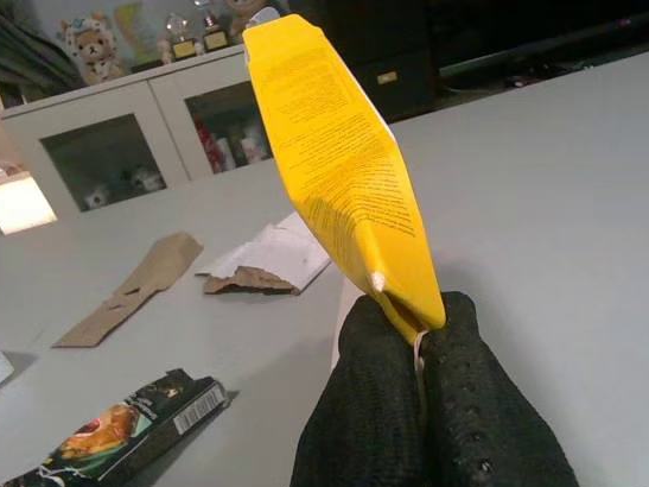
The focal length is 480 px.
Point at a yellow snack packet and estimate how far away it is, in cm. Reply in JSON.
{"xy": [343, 178], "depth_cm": 11.0}
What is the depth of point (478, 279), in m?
0.313
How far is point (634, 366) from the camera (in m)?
0.219
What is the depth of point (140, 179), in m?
1.188
